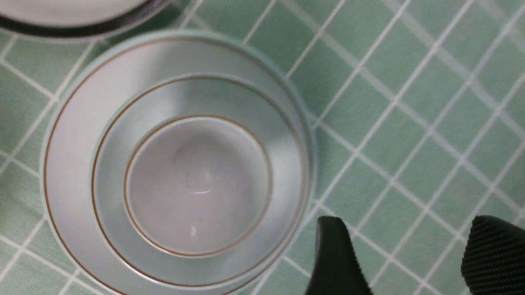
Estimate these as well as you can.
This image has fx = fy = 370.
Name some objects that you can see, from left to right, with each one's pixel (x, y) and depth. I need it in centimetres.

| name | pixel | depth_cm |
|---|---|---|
| white plate | [55, 19] | 21.7 |
| white plate | [129, 68] | 23.2 |
| white cup | [196, 186] | 26.4 |
| white plate | [234, 100] | 25.1 |
| green checkered tablecloth | [416, 114] | 29.0 |

